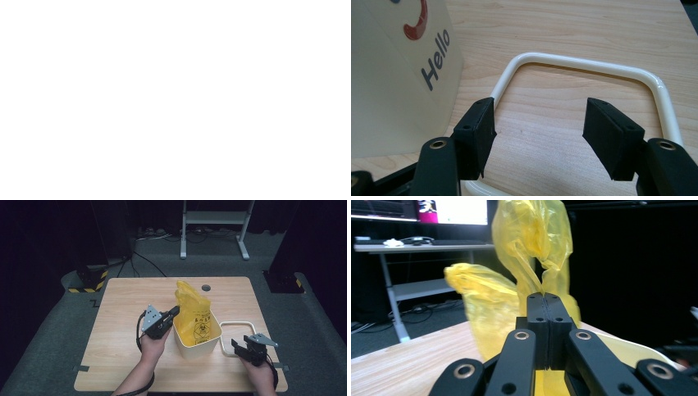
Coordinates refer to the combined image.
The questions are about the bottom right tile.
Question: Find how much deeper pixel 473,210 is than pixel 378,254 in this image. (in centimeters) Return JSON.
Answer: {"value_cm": 32}

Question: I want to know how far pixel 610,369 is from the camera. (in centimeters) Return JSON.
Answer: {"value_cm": 6}

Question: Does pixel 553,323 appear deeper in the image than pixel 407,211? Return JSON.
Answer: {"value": false}

